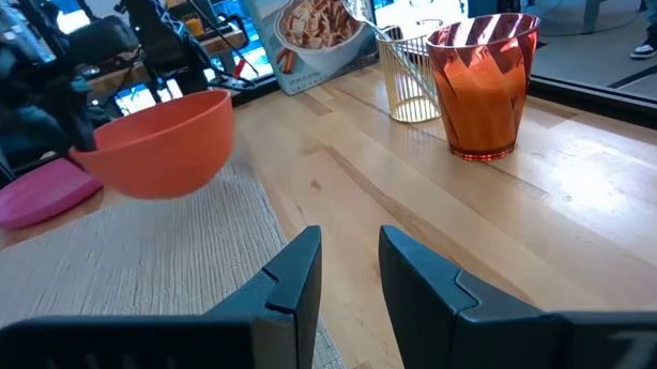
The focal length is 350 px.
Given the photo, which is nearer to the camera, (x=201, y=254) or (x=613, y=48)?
(x=201, y=254)

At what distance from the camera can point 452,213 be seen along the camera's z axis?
0.959 feet

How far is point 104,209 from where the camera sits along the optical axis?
1.518 ft

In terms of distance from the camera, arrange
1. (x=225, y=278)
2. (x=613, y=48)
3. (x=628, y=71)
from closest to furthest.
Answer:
1. (x=225, y=278)
2. (x=628, y=71)
3. (x=613, y=48)

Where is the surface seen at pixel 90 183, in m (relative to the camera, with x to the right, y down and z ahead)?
(-0.346, -0.001, 0.497)

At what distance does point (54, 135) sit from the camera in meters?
0.303

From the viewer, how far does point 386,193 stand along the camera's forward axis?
33.9 cm

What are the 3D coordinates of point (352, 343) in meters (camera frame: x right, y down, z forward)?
(0.015, 0.103, 0.221)

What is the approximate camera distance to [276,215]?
1.166ft

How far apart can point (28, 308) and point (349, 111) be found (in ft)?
1.445

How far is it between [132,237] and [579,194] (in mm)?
437

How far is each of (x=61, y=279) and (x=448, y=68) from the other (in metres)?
0.432

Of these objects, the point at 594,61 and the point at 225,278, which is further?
the point at 594,61

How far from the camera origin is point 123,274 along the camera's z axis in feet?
1.105

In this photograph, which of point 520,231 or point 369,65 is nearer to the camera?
point 520,231

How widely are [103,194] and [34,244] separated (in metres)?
0.104

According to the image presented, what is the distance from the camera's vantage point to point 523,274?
0.752 ft

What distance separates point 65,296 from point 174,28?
0.447 m

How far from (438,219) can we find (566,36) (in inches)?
111.50

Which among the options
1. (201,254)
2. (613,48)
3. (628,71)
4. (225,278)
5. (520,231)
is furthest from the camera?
(613,48)

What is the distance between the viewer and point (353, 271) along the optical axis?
27.0 cm

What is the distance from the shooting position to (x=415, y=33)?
40.4 cm

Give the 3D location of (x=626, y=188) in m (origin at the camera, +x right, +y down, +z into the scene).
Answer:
(0.228, 0.003, 0.264)
